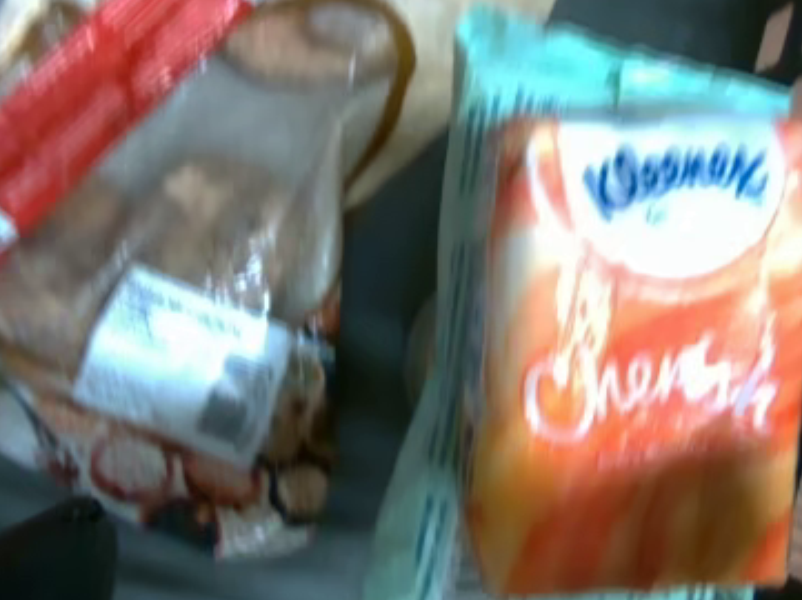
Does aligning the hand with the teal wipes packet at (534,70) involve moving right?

Yes.

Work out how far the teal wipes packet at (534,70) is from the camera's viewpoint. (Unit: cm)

13.7 cm.

